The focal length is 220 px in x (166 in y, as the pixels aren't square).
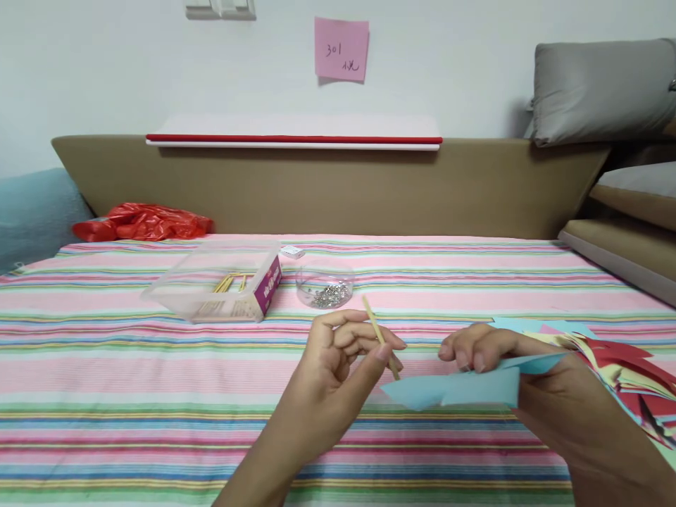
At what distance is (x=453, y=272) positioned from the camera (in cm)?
52.5

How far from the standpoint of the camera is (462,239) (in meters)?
0.666

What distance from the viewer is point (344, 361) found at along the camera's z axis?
0.197m

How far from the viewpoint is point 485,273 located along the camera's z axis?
52.0 centimetres

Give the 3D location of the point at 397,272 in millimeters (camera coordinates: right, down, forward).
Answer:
(145, 61, 531)

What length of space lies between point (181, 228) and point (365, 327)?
0.773 meters

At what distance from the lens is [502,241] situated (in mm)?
668

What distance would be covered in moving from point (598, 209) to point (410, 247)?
628 millimetres

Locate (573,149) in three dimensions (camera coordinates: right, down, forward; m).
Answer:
(0.633, -0.368, 0.562)

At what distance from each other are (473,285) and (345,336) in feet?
1.350

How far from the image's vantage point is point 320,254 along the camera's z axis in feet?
2.015

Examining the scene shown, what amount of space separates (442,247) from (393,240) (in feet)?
0.468

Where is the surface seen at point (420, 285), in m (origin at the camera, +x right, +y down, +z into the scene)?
(0.184, 0.094, 0.486)

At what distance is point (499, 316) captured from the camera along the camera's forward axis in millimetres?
400

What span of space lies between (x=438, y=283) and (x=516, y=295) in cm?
15.5

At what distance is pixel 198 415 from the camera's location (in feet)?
0.935

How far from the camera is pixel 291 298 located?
1.552 ft
